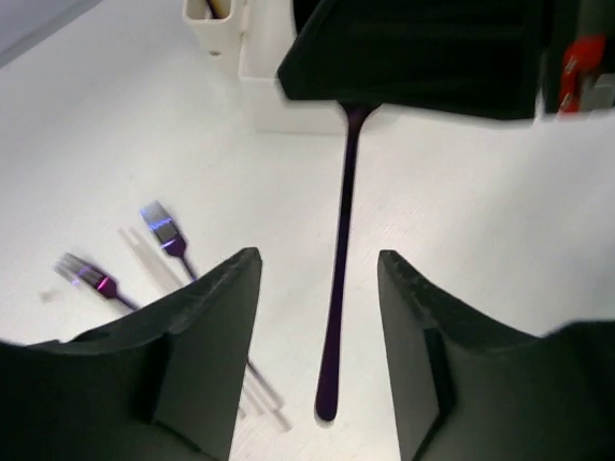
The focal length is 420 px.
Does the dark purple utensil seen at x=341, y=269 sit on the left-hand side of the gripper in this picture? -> no
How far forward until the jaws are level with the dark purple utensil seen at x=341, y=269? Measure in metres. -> 0.145 m
